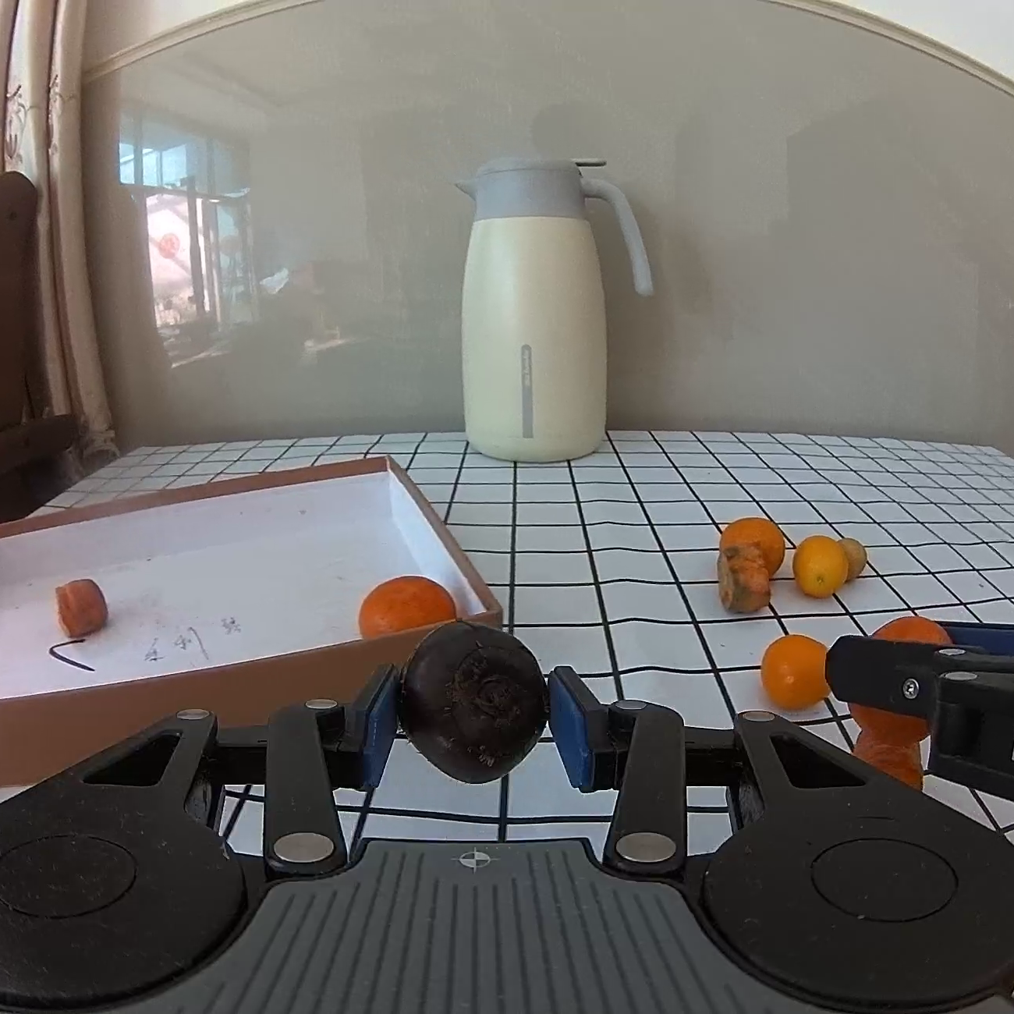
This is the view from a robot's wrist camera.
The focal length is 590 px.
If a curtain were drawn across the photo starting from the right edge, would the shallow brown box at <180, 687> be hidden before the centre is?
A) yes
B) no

B

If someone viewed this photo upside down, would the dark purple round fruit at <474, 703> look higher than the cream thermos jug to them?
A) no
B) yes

B

